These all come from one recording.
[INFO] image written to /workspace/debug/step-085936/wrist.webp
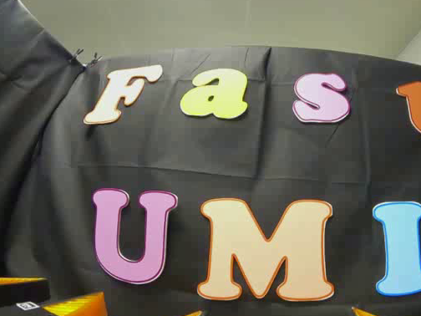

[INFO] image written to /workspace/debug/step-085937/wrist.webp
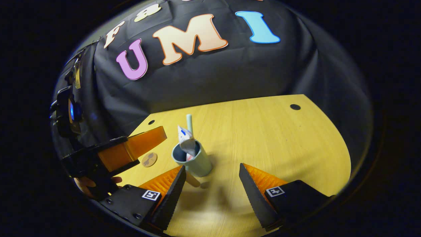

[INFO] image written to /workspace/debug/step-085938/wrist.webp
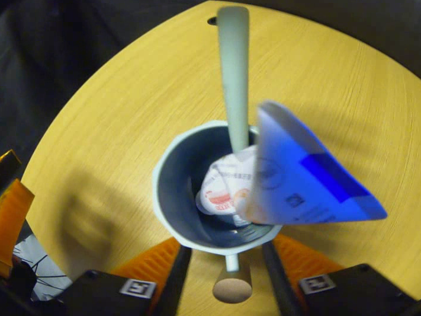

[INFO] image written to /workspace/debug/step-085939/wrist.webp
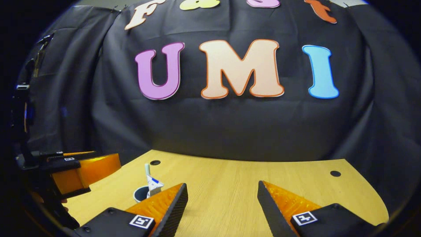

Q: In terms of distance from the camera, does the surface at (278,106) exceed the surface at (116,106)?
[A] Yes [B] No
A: B
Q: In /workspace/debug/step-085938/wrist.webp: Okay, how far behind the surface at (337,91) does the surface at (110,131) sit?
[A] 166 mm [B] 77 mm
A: B
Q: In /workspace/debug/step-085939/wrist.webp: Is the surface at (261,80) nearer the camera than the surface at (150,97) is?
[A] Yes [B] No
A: A
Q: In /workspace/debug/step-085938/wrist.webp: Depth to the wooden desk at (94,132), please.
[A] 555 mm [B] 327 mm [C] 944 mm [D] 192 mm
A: B
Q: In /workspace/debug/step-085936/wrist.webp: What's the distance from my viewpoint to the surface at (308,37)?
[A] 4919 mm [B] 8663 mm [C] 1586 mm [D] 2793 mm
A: D
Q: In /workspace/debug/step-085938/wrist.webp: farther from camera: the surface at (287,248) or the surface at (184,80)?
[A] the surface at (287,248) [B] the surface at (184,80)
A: B
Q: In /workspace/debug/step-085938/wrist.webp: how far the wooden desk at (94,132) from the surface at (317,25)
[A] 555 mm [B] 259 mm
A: A
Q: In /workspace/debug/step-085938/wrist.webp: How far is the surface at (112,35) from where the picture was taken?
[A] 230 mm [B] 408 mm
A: B
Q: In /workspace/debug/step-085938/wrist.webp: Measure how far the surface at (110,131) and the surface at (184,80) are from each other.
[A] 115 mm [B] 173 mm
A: B
